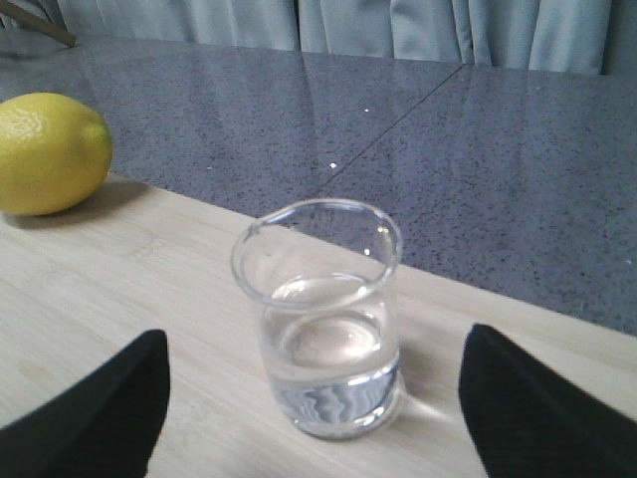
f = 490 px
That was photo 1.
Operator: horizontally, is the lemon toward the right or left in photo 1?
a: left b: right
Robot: a
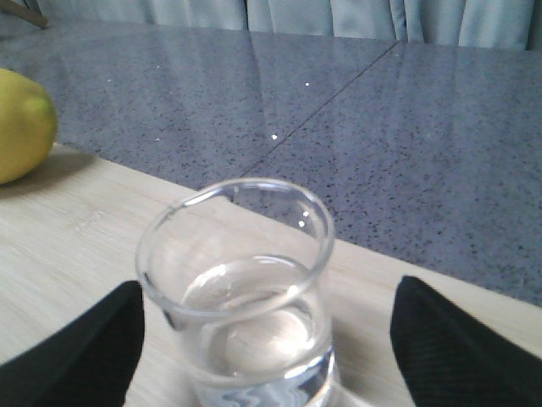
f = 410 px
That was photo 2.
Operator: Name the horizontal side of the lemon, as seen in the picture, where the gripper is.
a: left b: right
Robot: b
